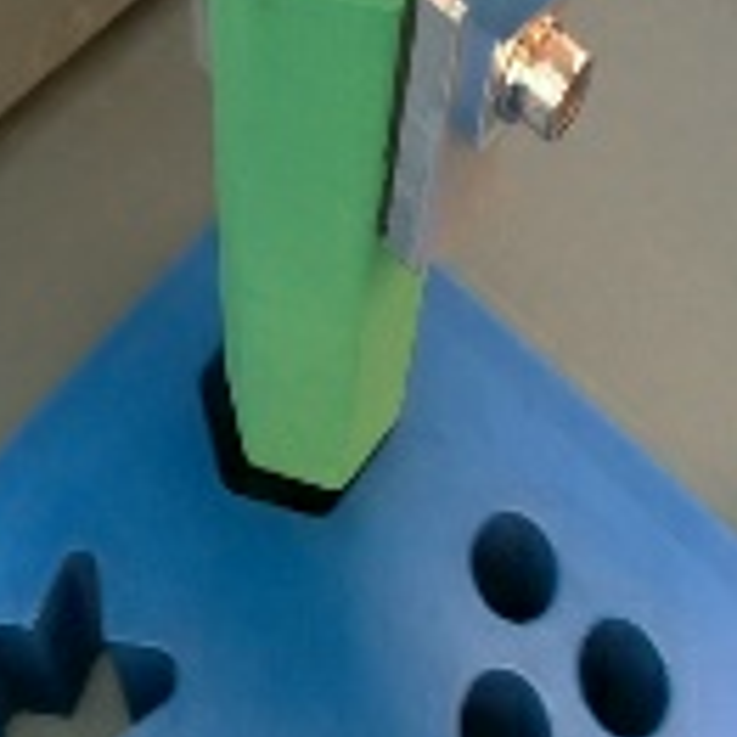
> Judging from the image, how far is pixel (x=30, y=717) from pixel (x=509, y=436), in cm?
12.4 cm
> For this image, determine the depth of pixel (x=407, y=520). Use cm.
19.3 cm
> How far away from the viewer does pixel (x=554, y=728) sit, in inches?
7.0 in
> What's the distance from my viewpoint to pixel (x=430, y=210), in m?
0.131 m
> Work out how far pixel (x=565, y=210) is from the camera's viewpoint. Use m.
0.298 m
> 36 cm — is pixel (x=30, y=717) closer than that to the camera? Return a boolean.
True
